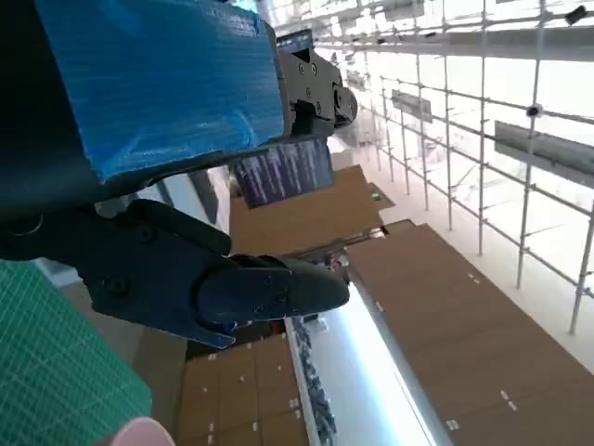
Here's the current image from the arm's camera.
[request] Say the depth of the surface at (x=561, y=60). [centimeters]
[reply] Roughly 218.1 cm.
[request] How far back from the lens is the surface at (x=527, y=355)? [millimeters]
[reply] About 2085 mm.
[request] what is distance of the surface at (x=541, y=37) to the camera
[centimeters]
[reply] Around 227.1 cm.
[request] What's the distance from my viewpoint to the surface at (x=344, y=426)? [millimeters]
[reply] The camera is 2363 mm from the surface at (x=344, y=426).
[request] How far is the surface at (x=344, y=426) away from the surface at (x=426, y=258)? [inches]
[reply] Around 58.1 in.
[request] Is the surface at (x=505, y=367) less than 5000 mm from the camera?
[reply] Yes.
